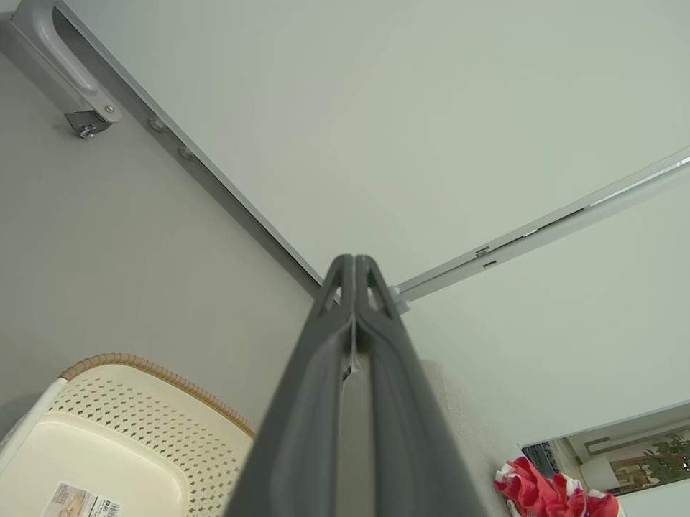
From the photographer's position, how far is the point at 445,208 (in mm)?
824

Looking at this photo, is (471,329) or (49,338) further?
(471,329)

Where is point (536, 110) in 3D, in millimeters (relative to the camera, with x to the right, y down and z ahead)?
(377, -292, 678)

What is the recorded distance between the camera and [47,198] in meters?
0.526

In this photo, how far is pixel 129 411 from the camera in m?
0.441

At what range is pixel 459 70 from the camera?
25.26 inches

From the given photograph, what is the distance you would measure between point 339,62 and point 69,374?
0.625 metres

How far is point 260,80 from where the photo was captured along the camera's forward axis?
2.191 ft

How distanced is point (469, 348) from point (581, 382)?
0.428 m

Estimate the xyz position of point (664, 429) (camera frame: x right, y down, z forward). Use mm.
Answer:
(3534, 1903, 3790)

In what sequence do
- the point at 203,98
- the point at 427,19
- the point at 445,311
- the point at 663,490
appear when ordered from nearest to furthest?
the point at 427,19
the point at 203,98
the point at 445,311
the point at 663,490

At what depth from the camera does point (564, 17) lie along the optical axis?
57.9cm

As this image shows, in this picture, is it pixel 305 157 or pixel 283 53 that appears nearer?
pixel 283 53

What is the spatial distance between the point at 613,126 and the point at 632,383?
938 millimetres

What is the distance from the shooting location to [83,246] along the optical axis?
1.785 feet

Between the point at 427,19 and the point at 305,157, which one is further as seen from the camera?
the point at 305,157

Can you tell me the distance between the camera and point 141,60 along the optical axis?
2.144 feet

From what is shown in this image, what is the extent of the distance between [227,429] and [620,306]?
105.5 centimetres

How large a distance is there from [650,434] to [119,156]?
5.432 meters

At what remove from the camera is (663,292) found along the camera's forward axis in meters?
0.934

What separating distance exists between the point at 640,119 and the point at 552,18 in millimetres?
287

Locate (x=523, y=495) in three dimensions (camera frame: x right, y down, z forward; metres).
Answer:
(0.271, 0.361, 0.533)

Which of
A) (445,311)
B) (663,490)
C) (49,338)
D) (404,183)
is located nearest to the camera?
(49,338)
